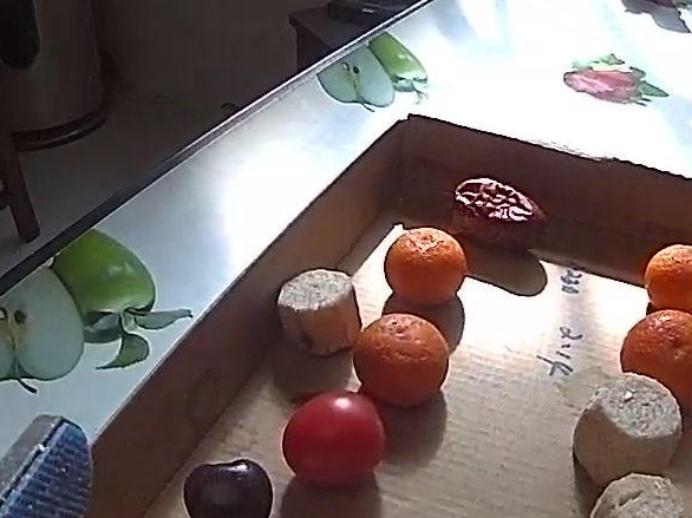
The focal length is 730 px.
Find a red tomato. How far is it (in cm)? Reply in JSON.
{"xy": [331, 438], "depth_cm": 21.3}
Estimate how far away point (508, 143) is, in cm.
34.3
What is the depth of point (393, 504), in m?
0.219
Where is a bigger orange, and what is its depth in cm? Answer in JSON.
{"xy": [403, 359], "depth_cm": 24.2}
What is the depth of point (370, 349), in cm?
24.6
